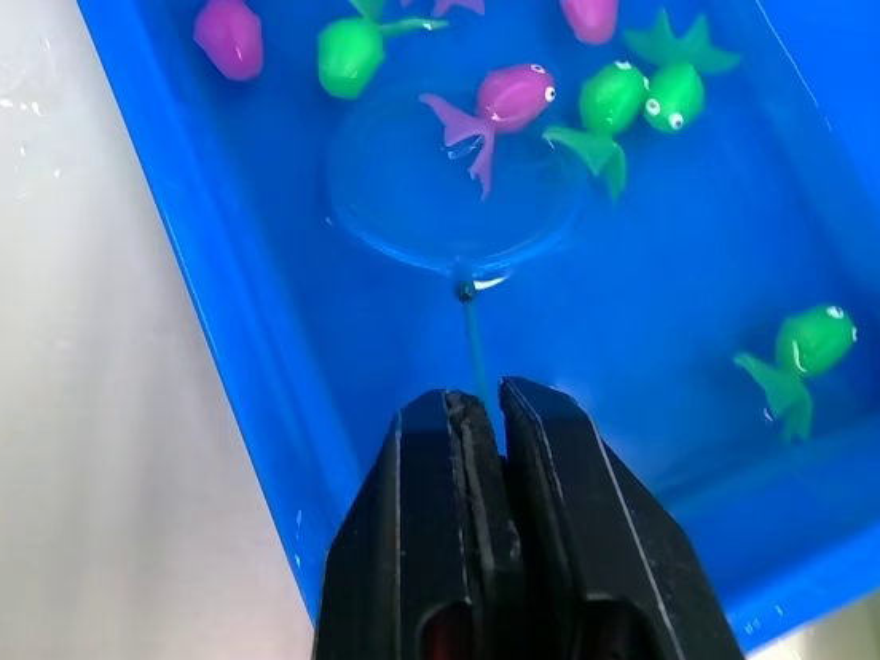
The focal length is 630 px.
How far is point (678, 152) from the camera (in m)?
0.190
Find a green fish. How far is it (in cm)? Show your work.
Pixel: (818, 335)
Opposite edges: (767, 397), (856, 339)
Size in the image = √((856 - 767)² + (397 - 339)²) = 106 px
Actual size ≈ 3.1 cm
Distance = focal length × actual size / size in the image = 630 × 3.1 / 106 = 18.4 cm
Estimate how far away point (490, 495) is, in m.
0.068
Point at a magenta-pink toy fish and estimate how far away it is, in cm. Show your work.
Pixel: (514, 96)
Opposite edges: (461, 141), (550, 76)
Size in the image = √((550 - 461)² + (141 - 76)²) = 110 px
Actual size ≈ 3.1 cm
Distance = focal length × actual size / size in the image = 630 × 3.1 / 110 = 17.8 cm
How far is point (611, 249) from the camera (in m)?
0.179
